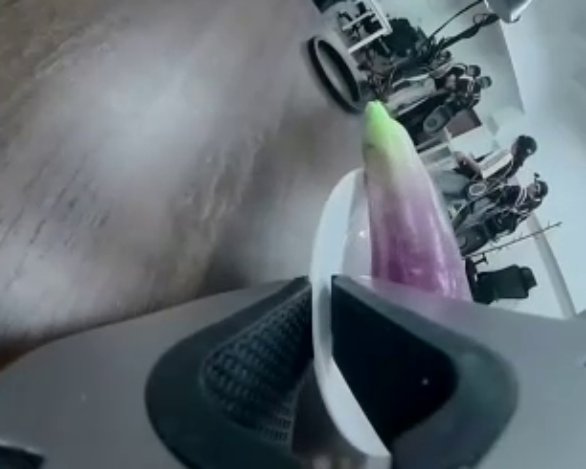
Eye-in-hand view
Between the surface at (351, 102) and the surface at (408, 226), which is further from where the shot was taken? Answer in a sentence. -> It's the surface at (351, 102).
Tell me which of the surface at (540, 66) and the surface at (75, 14) is more distant from the lens. Tell me briefly. -> Looks like the surface at (540, 66).
which one is more distant the surface at (563, 37) or the surface at (113, 98)
Answer in a sentence. -> The surface at (563, 37) is further away.
Along the viewing direction, how far away is the surface at (539, 25)? Use cm. Tell me briefly. -> Looks like 251.8 cm.
Estimate, in the real 3D scene, the distance from the surface at (540, 66) to the surface at (351, 102). Use cm. Tell me briefly. -> About 507.3 cm.
